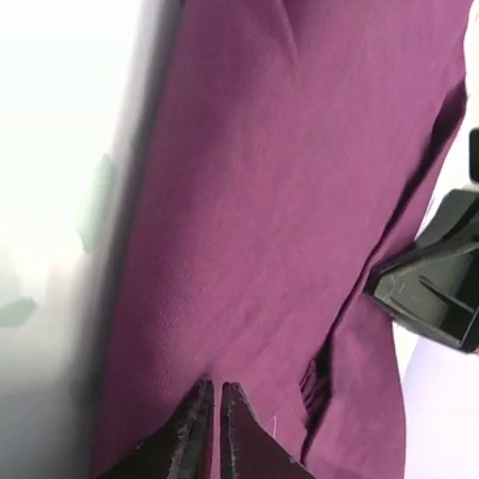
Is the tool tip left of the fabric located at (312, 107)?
yes
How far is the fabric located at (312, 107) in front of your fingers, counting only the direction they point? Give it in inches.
The remaining forward travel before the fingers are even with the fabric located at (312, 107) is 2.0 inches.
